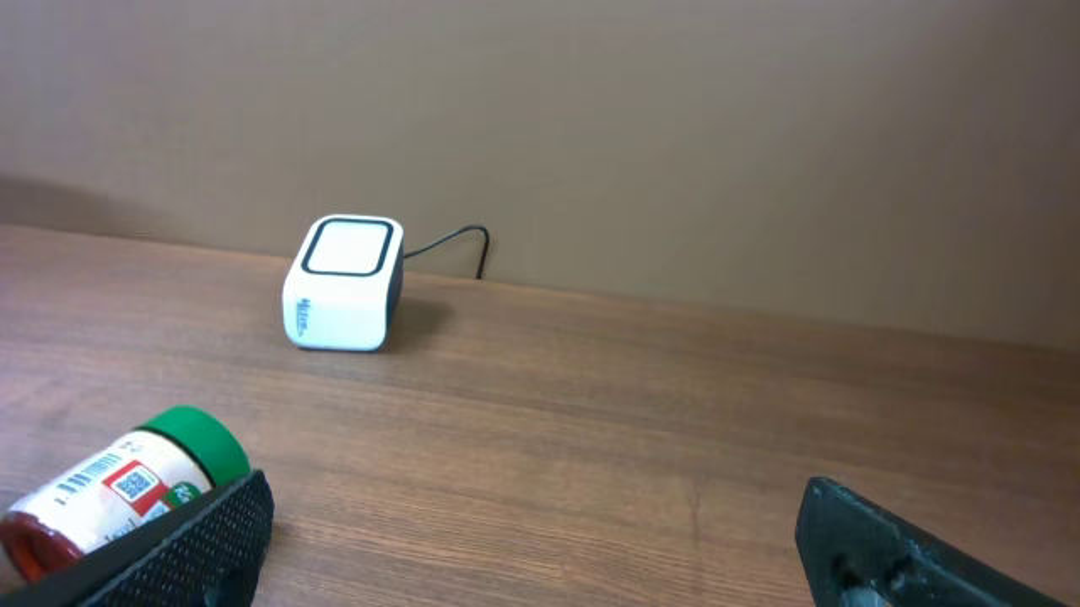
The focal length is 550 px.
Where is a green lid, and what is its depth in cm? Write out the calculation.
Location: (186, 424)
Edges: (190, 454), (215, 418)
Size in the image = √((215 − 190)² + (454 − 418)²) = 44 px
Physical size ≈ 2.2 cm
Distance = focal length × physical size ÷ size in the image = 550 × 2.2 ÷ 44 = 27.5 cm
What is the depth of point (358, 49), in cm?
55.3
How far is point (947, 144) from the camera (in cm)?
52.1
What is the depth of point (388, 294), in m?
0.479
